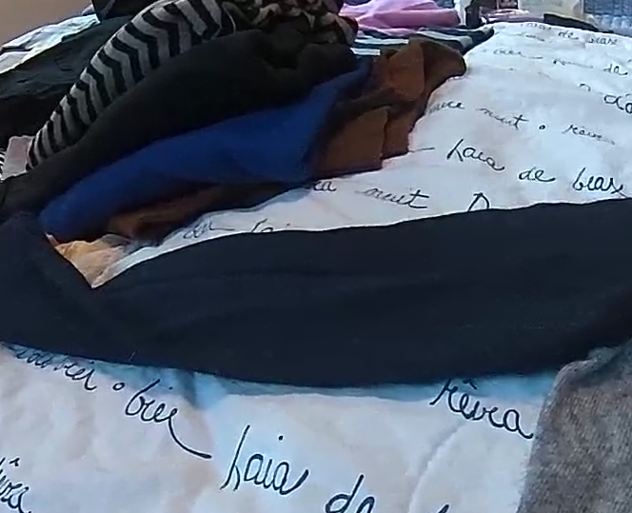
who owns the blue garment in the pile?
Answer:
Can't tell from the photo, nothing in it shows who the owner is.
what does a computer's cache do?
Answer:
It keeps frequently used data close at hand so it can be accessed faster.
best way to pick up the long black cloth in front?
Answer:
Pinch an edge and lift gently.
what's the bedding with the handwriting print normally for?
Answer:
Covering a bed and keeping warm.
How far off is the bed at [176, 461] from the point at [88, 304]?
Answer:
~11.9 cm
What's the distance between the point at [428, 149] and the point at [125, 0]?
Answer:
~69.9 cm
